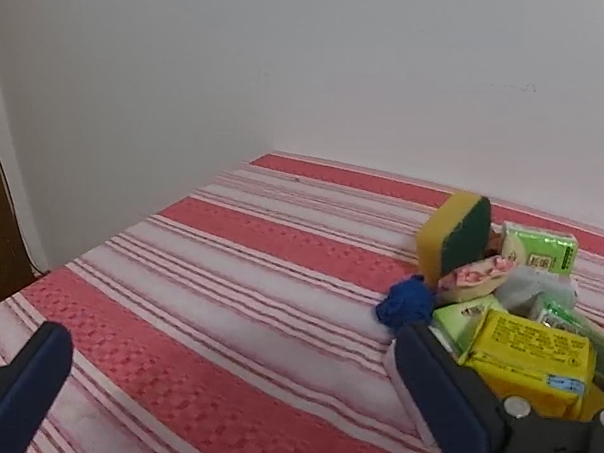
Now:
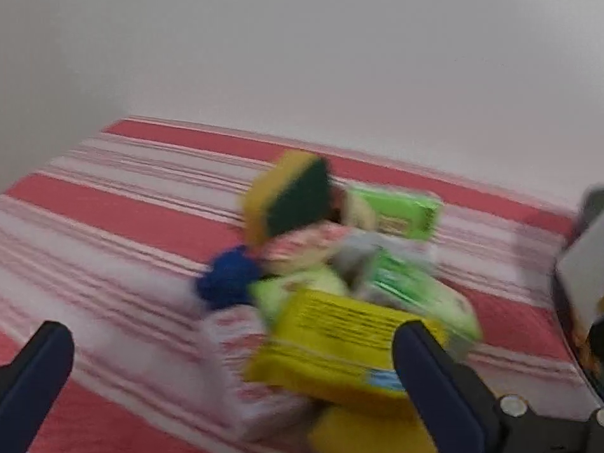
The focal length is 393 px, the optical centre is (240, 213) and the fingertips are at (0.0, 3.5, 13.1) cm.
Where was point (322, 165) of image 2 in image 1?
[486, 206]
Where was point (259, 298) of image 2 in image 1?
[443, 322]
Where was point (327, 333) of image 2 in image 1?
[514, 347]
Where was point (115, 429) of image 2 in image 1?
[313, 438]
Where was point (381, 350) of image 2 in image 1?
[555, 360]
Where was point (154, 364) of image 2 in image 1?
[344, 380]
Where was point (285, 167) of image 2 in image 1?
[456, 206]
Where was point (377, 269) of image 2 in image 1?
[545, 298]
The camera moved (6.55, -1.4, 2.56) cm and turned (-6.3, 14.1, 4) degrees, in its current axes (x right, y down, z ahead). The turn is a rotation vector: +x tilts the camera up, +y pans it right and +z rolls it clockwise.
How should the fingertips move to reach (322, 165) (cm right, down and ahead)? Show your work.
Same point in image 1: (486, 206)
Lens distortion: too large to triangulate
Estimated depth ~ 28.6 cm
Right of the camera = (x - centre x) * depth / focal length = (322 - 240) * 28.6 / 393 = 6.0 cm
Down from the camera = (y - centre y) * depth / focal length = (165 - 213) * 28.6 / 393 = -3.5 cm
Offset = (right, down, depth) - fingertips = (6.0, -3.5, 28.6) - (0.0, 3.5, 13.1) = (6.0, -7.0, 15.5) cm
Between the fingers? no
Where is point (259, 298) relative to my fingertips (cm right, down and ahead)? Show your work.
Same point in image 1: (443, 322)
Lens distortion: too large to triangulate
Estimated depth ~ 22.9 cm
Right of the camera = (x - centre x) * depth / focal length = (259 - 240) * 22.9 / 393 = 1.1 cm
Down from the camera = (y - centre y) * depth / focal length = (298 - 213) * 22.9 / 393 = 5.0 cm
Offset = (right, down, depth) - fingertips = (1.1, 5.0, 22.9) - (0.0, 3.5, 13.1) = (1.1, 1.5, 9.8) cm
Between the fingers? no
